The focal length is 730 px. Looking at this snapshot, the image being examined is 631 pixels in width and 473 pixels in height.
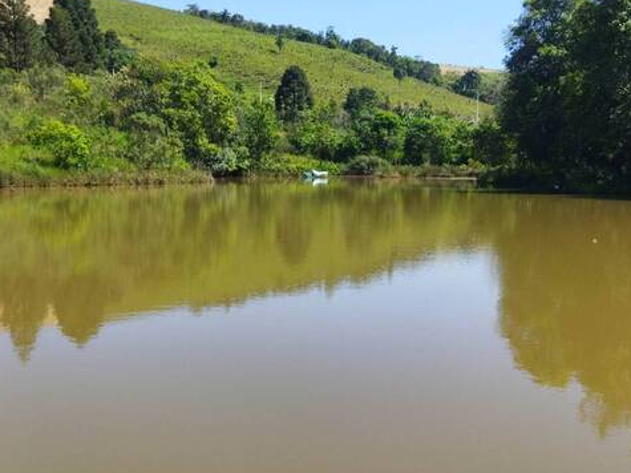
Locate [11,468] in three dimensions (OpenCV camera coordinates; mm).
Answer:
(-1854, 1413, 4504)

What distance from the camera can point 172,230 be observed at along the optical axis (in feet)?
58.6

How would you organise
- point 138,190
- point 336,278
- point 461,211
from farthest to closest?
point 138,190
point 461,211
point 336,278

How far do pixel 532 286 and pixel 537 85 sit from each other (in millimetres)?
26496

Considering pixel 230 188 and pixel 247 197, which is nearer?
pixel 247 197

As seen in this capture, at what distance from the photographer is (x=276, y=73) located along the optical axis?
7374 centimetres

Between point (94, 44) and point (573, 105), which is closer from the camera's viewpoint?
point (573, 105)

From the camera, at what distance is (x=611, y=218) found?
63.6 feet

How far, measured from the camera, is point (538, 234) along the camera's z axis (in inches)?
643

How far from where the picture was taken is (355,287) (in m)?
10.7

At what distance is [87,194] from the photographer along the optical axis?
101 feet

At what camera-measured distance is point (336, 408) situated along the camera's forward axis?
18.1ft

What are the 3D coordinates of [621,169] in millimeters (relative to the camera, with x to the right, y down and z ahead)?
(13043, -2865, 31159)

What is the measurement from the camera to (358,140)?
57.4m

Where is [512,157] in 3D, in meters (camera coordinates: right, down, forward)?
(10.72, -4.31, 39.91)

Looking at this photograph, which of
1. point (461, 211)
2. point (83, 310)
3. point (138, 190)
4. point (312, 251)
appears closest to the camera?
point (83, 310)

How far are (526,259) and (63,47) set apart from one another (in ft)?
140

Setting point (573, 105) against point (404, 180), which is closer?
point (573, 105)

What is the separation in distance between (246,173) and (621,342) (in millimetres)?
43672

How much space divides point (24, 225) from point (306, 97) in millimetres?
45906

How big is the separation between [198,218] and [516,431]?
54.7ft

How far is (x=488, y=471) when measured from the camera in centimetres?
438

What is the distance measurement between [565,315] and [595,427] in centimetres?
363
